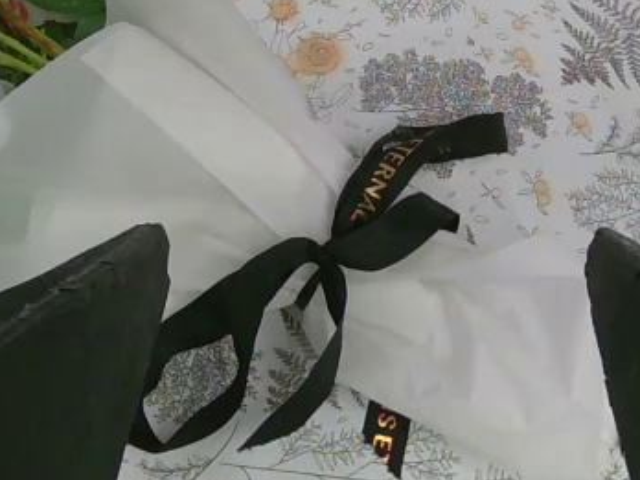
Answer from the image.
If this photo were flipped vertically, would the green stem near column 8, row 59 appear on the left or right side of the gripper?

Left.

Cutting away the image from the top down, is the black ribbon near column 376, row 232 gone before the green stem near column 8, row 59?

No.

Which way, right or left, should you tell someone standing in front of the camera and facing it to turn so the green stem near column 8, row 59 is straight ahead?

Right.

